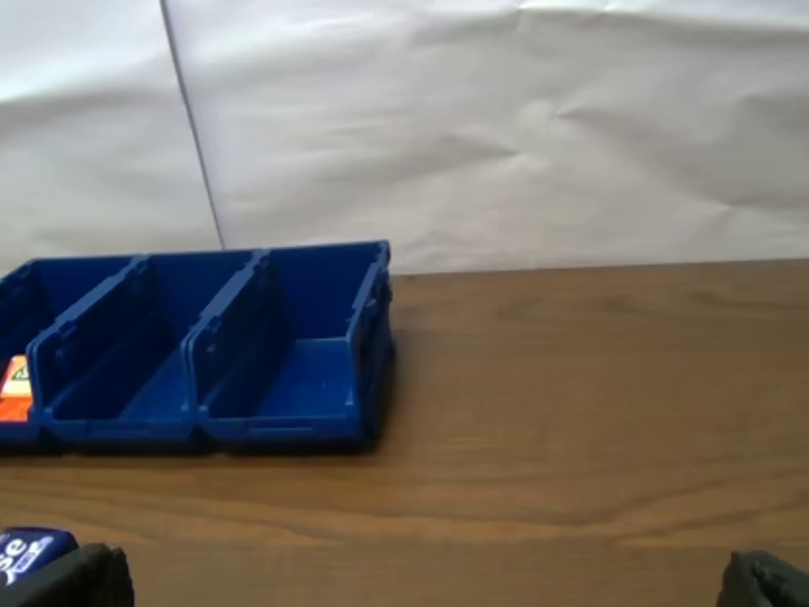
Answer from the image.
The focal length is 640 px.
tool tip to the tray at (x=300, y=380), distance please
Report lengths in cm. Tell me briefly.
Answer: Distance from the fingertips to the tray at (x=300, y=380): 38.0 centimetres.
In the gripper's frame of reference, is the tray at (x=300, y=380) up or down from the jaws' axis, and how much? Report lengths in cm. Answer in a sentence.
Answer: You'd move 16.3 centimetres down.
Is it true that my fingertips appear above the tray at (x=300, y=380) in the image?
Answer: No.
